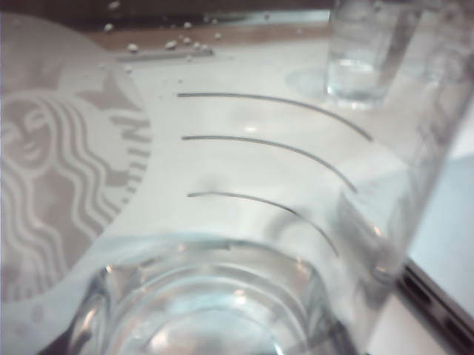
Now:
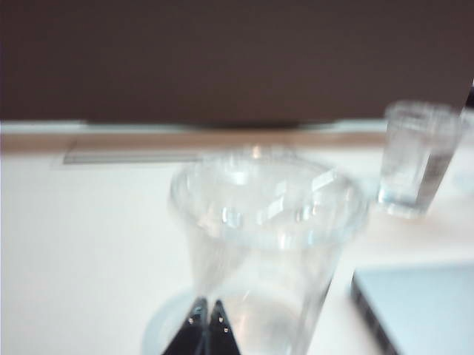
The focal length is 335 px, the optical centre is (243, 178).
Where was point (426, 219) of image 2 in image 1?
[385, 108]
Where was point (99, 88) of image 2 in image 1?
out of view
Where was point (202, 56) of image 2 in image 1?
out of view
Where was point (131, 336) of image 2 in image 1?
out of view
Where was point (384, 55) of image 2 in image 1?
out of view
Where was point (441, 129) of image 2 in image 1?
out of view
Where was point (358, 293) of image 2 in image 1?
[354, 220]
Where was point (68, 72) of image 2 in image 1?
out of view
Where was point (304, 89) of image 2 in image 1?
out of view
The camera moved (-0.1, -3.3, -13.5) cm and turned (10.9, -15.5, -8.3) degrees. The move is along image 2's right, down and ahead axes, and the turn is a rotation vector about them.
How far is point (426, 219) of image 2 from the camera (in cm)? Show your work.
In image 1: (385, 108)
Lens distortion: small
Corrected for the turn = (385, 108) rotated by (-10.9, 15.5, 8.3) degrees = (511, 198)
Parallax in x = 511 − 426 = 85 px
Pixels from centre = 511 − 243 = 268 px
Depth = (focal length × move right − pixels from centre × move ahead) ÷ parallax = (335 × (-0.1) − 268 × (-13.5)) ÷ 85 = (-33.5 − (-3618)) ÷ 85 = 3584.5 ÷ 85 = 42.2 cm
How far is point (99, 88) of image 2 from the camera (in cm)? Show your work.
In image 1: out of view, so can't triangulate
Depth ≈ 58.6 cm
